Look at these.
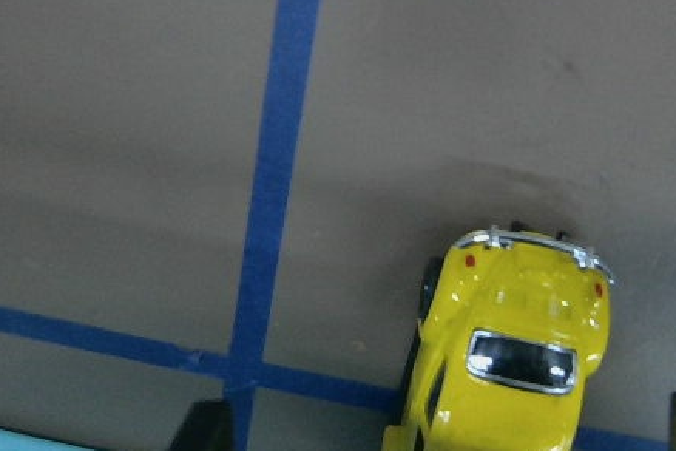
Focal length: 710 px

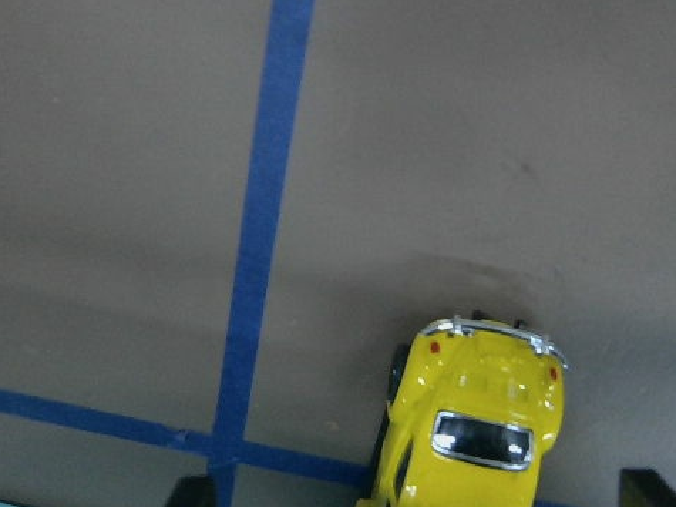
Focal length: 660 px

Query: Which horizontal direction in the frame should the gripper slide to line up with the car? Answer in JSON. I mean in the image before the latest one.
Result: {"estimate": "right"}
